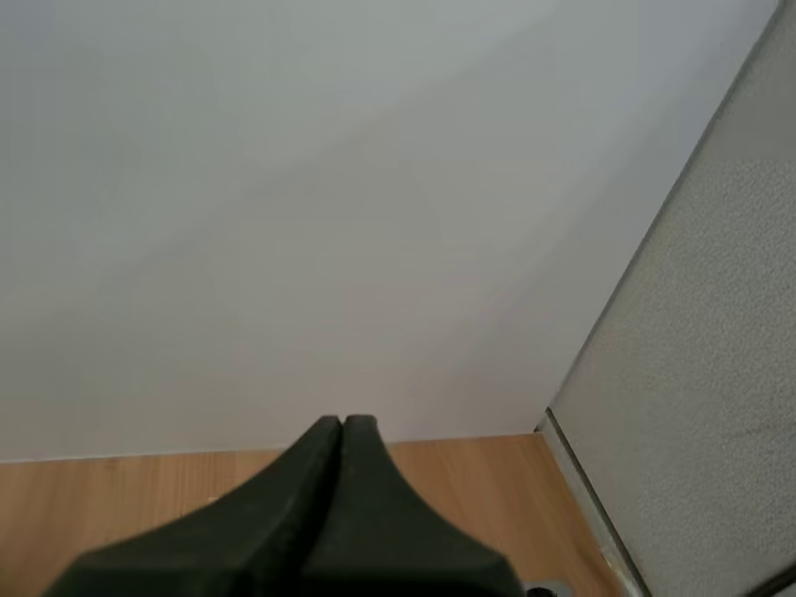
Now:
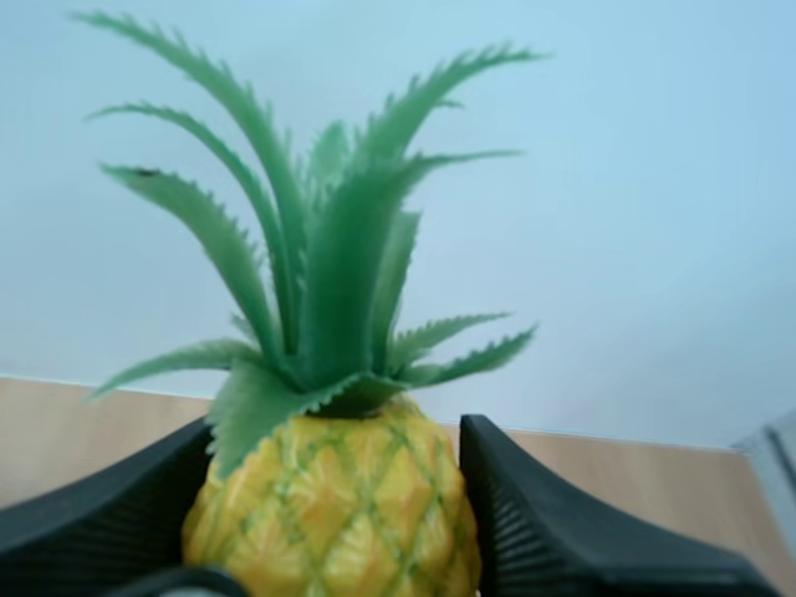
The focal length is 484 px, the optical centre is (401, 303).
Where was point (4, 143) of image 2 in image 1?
[10, 280]
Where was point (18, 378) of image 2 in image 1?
out of view
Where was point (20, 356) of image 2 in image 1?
out of view
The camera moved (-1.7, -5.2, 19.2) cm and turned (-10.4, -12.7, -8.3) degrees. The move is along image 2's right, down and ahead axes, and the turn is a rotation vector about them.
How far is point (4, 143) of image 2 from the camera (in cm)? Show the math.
In image 1: (10, 280)
Lens distortion: small
Without the rotation = (10, 280) rotated by (10.4, 12.7, 8.3) degrees = (165, 156)
Shift in x = 165 - 4 = 161 px
Pixels from centre = 165 - 401 = -236 px
Depth = (focal length * move right - pixels from centre * move ahead) / shift = (484 * (-1.7) - (-236) * 19.2) / 161 = (-822.8 - (-4531.2)) / 161 = 3708.4 / 161 = 23.0 cm
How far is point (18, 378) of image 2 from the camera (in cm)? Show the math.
In image 1: out of view, so can't triangulate
Depth: about 41.5 cm
